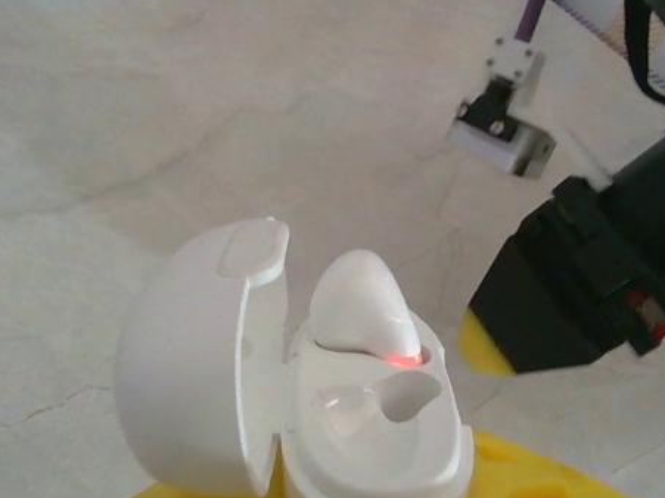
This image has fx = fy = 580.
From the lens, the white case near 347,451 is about 2.5 in away.
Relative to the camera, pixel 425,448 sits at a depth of 2.5 in.
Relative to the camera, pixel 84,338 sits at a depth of 11.3 in.
